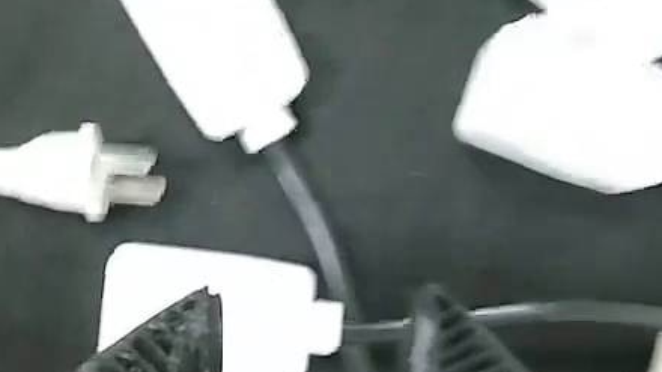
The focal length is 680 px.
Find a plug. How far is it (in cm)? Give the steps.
Location: (60, 172)
Endpoints: (49, 209), (66, 131)
Apparent span = √((66 − 49)² + (209 − 131)²) = 80 px
True span ≈ 2.0 cm
Depth = focal length × true span / apparent span = 680 × 2.0 / 80 = 17.0 cm
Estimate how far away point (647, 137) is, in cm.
16.5
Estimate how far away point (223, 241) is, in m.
0.184
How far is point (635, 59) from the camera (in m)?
0.172
